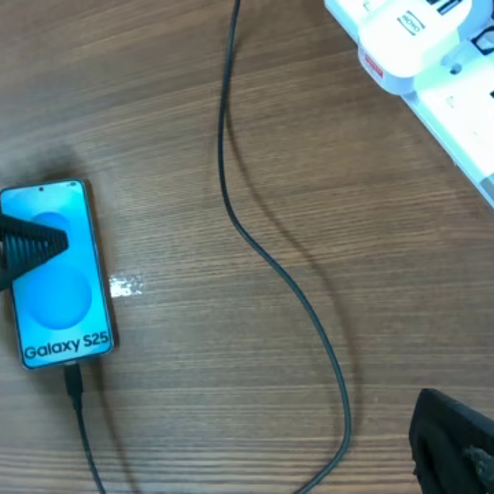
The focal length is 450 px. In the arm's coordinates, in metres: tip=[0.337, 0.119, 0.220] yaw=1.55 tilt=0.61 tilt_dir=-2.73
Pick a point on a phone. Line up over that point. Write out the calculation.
Phone: at (59, 295)
Going straight down, the gripper lands at: (290, 333)
Gap right in the picture: about -0.177 m
Gap up in the picture: about 0.025 m
Picture right, in the arm's axes = (cos(yaw), sin(yaw)) = (cos(1.55), sin(1.55)) = (0.021, 1.000)
Picture up, in the arm's axes = (-sin(yaw), cos(yaw)) = (-1.000, 0.021)
Move = gap right * picture right + gap up * picture up = -0.177 * (0.021, 1.000) + 0.025 * (-1.000, 0.021) = (-0.029, -0.176) m
Goal = tip + move = (0.337, 0.119) + (-0.029, -0.176) = (0.308, -0.057) m
Length of the move = sqrt((-0.029)^2 + (-0.176)^2) = 0.178 m
Lined up before the move (within 0.02 m)? 0.178 >= 0.02, so no
